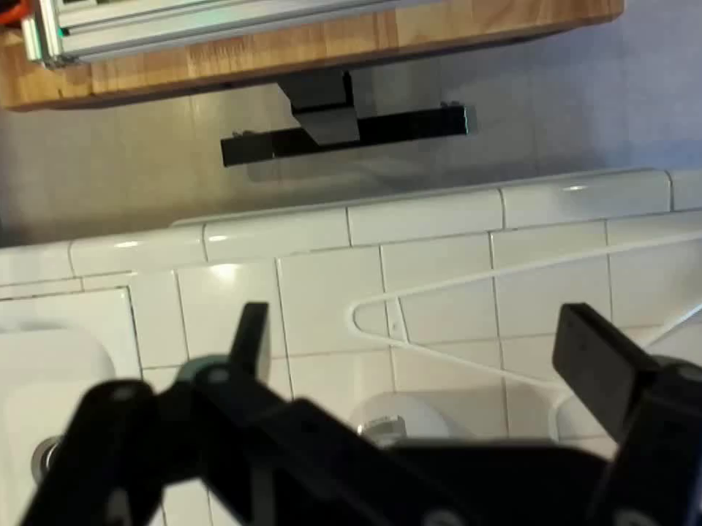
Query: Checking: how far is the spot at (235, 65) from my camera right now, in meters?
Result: Around 0.490 m.
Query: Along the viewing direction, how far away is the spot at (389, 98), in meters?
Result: 1.496 m.
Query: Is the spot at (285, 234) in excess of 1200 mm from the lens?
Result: No
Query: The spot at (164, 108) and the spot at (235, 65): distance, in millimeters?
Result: ~1244 mm
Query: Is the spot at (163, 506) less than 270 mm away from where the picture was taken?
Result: No
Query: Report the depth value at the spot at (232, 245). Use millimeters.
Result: The camera is 566 mm from the spot at (232, 245).
